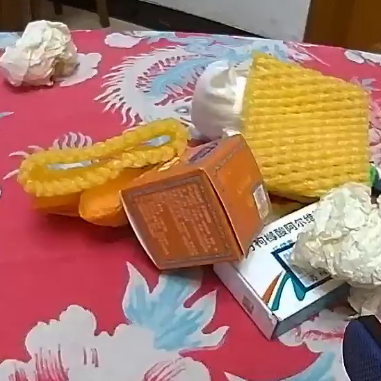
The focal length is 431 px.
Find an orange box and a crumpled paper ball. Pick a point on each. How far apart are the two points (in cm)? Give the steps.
Orange box: pixel (195, 203), depth ≈ 17.8 cm
Crumpled paper ball: pixel (362, 239), depth ≈ 16.5 cm
Gap in the image plane ≈ 7.1 cm
Depth gap = 17.8 - 16.5 = 1.3 cm
Distance = √(gap in the image plane² + depth gap²) = √(7.1² + 1.3²) = 7.2 cm
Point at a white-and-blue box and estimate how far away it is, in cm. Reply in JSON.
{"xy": [282, 286], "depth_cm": 18.7}
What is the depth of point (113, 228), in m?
0.235
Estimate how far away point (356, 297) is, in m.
0.186
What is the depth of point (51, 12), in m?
2.004
